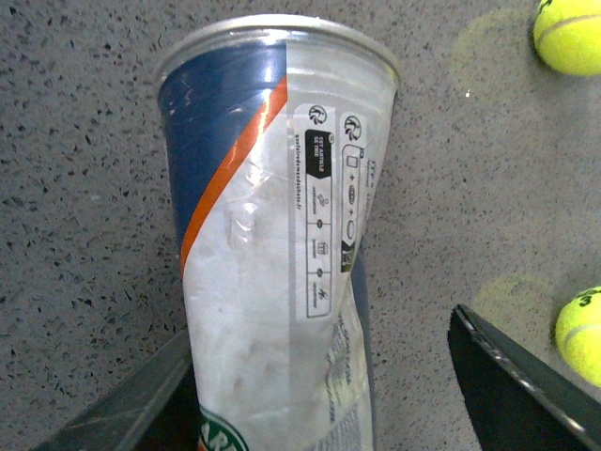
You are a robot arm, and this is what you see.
in-plane offset from the gripper's centerline to the tennis can located at x=272, y=235 = 1.3 centimetres left; 3.5 centimetres up.
